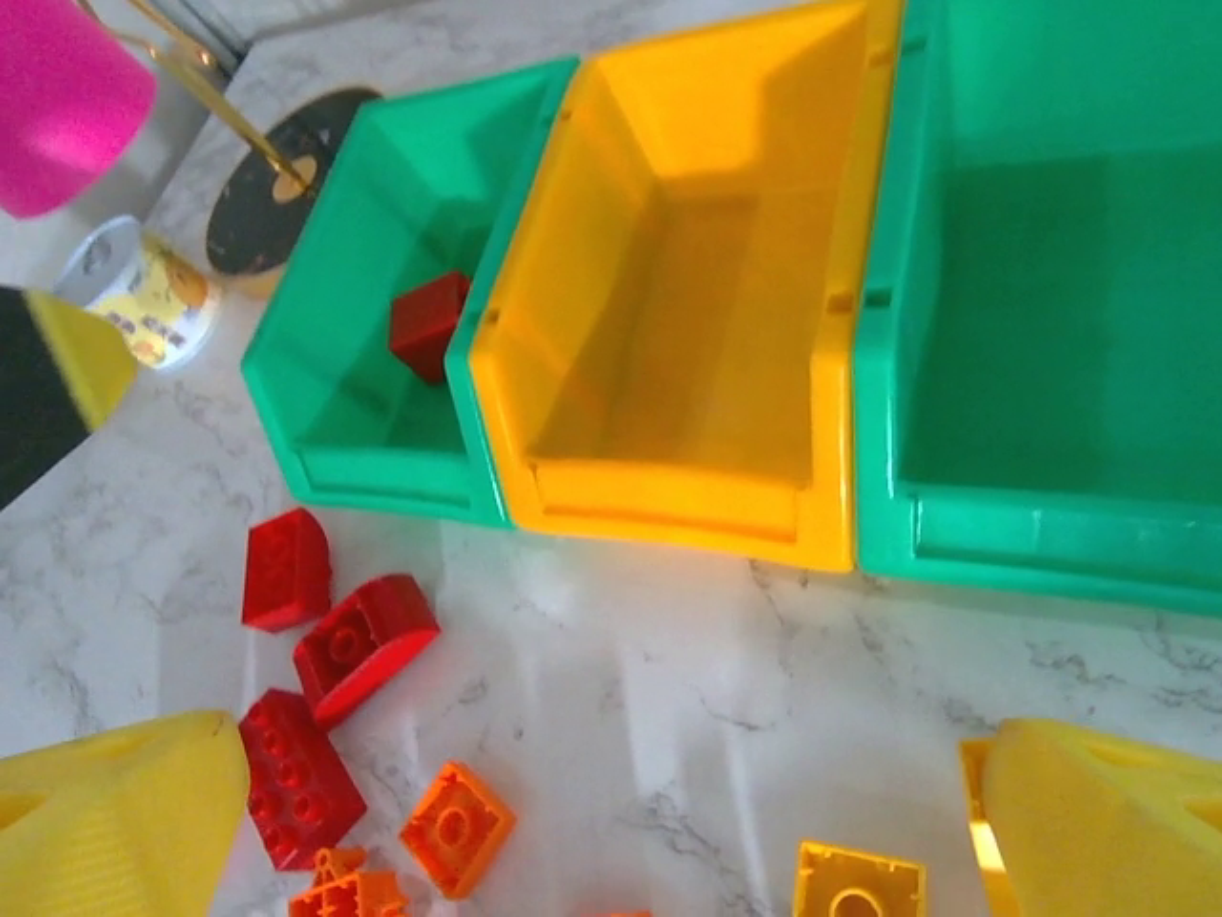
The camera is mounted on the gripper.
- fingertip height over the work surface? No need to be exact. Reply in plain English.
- The fingertips are 16 cm off the work surface.
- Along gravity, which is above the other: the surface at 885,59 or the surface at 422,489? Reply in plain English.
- Of the surface at 885,59 and the surface at 422,489, the surface at 885,59 is higher.
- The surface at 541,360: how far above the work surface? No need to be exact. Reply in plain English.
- The surface at 541,360 is 6 cm above the work surface.
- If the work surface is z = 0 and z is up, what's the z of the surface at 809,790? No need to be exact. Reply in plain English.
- The surface at 809,790 is 0 cm above the work surface.
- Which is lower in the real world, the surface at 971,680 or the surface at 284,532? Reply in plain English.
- The one that's lower is the surface at 971,680.
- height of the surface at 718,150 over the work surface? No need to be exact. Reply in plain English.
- Relative to the work surface, the height of the surface at 718,150 is 3 cm.
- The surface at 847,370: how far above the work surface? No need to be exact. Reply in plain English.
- Relative to the work surface, the height of the surface at 847,370 is 8 cm.
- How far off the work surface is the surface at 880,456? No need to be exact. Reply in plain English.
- Measured up from the work surface, the surface at 880,456 is at 6 cm.
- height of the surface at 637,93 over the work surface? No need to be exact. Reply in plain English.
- Measured up from the work surface, the surface at 637,93 is at 6 cm.
